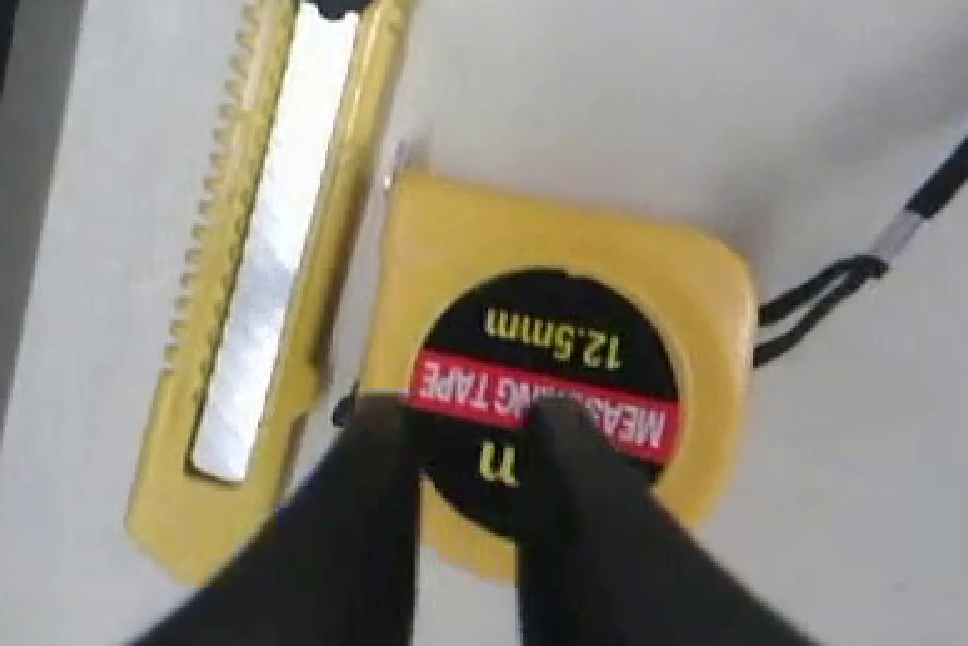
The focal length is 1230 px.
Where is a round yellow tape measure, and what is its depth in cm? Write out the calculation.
Pixel: (516, 301)
Opposite edges: (365, 359), (740, 422)
Apparent span = √((740 − 365)² + (422 − 359)²) = 380 px
Real span ≈ 5.7 cm
Depth = focal length × real span / apparent span = 1230 × 5.7 / 380 = 18.4 cm
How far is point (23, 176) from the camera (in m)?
0.205
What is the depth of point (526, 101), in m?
0.203
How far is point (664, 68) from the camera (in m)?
0.203
